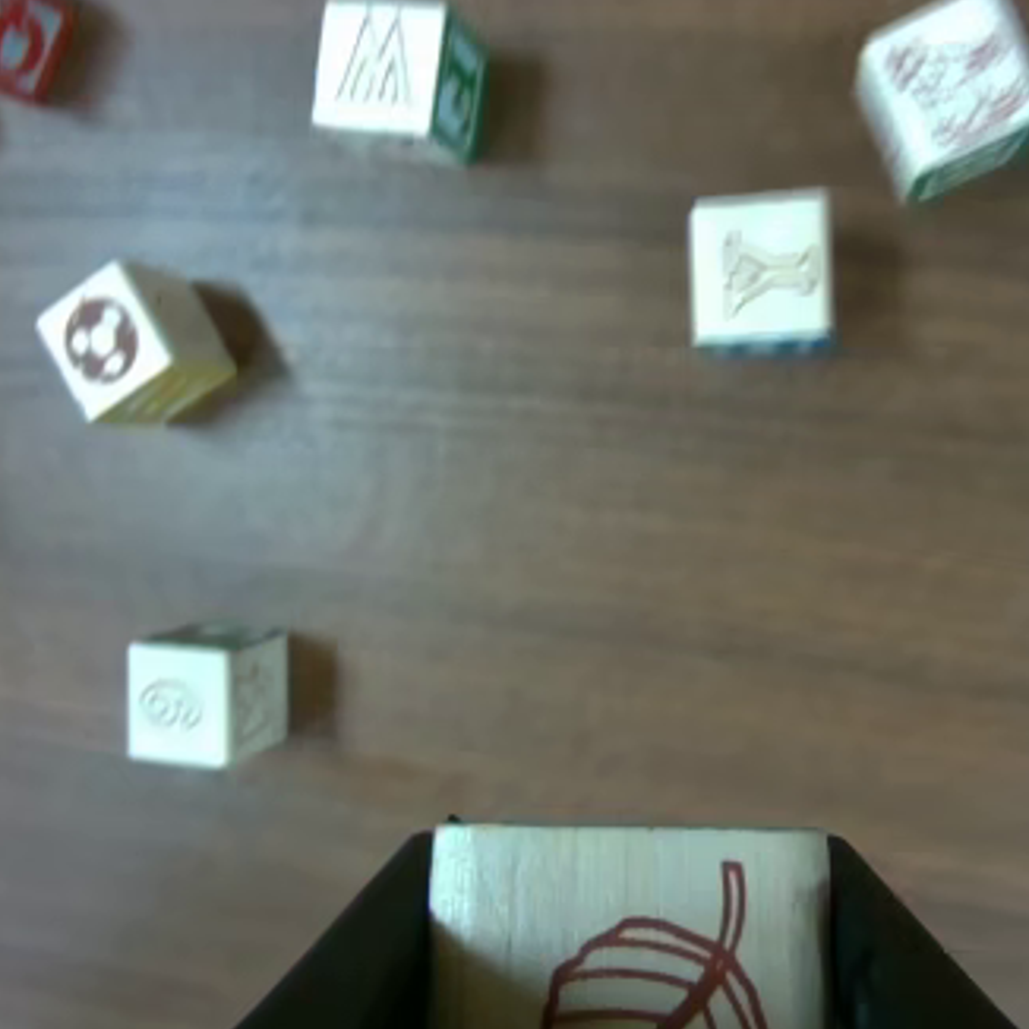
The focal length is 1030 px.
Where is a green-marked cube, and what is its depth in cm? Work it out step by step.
Position in the image: (399, 102)
Edge pixels: (321, 68), (484, 86)
Size in pixels = √((484 - 321)² + (86 - 68)²) = 164 px
Actual size ≈ 3.8 cm
Depth = focal length × actual size / size in pixels = 1030 × 3.8 / 164 = 23.9 cm
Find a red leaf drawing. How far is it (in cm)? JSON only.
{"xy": [651, 1011], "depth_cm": 7.8}
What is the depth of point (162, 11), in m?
0.277
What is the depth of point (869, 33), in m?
0.242
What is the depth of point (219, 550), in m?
0.285
